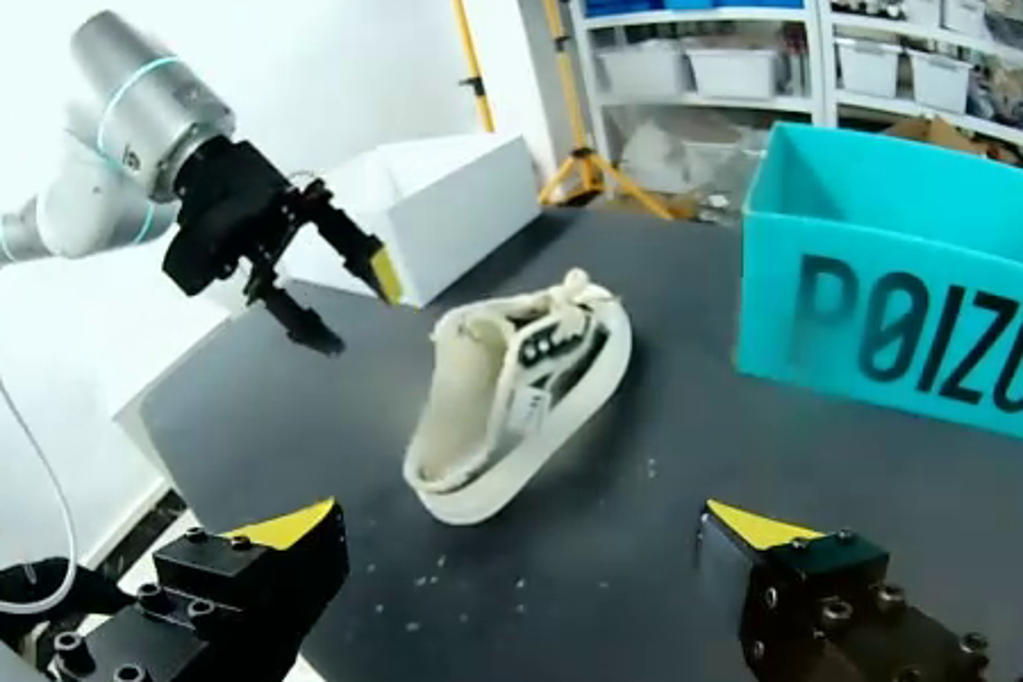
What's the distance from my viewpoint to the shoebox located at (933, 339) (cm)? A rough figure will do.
26 cm.

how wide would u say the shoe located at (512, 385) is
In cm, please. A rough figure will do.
14 cm.

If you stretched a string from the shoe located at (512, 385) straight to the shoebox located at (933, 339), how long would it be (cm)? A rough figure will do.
33 cm.

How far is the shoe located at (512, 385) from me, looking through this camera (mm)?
345 mm.

